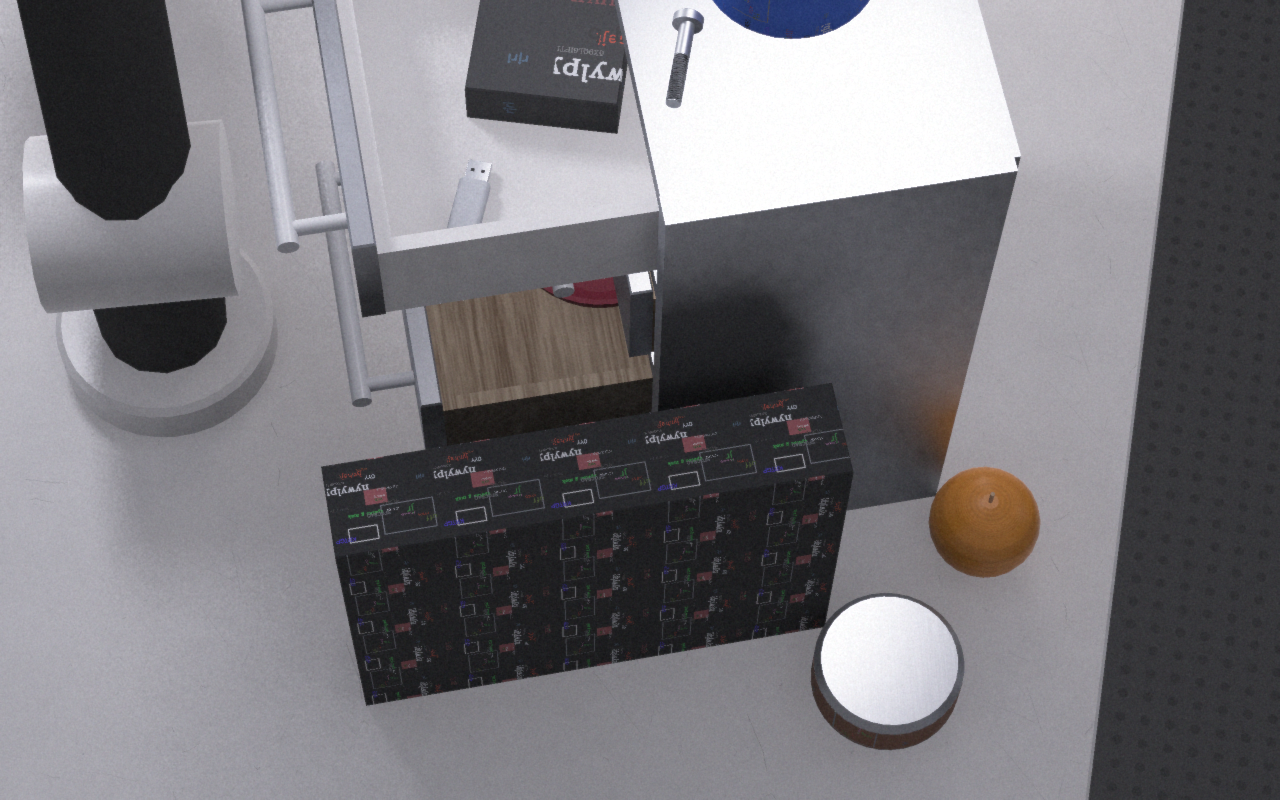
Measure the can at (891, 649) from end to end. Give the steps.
Actual size ≈ 8.9 cm
Endpoints: (872, 748), (902, 595)
Size in the image = √((902 - 872)² + (748 - 595)²) = 156 px
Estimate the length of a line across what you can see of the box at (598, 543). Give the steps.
Actual size ≈ 26.7 cm
Endpoints: (341, 586), (847, 502)
Size in the image = √((847 - 341)² + (586 - 502)²) = 513 px
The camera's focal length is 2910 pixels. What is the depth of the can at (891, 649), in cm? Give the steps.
Depth = focal length · actual size / size in the image = 2910 · 8.9 / 156 = 166.0 cm
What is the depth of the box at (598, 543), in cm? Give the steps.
Depth = focal length · actual size / size in the image = 2910 · 26.7 / 513 = 151.5 cm
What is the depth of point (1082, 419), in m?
1.740
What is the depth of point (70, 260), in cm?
157.2
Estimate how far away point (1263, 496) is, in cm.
260.8
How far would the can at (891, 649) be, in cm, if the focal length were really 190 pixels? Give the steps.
Depth = focal length · actual size / size in the image = 190 · 8.9 / 156 = 10.8 cm
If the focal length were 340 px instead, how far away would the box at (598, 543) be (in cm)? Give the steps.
Depth = focal length · actual size / size in the image = 340 · 26.7 / 513 = 17.7 cm
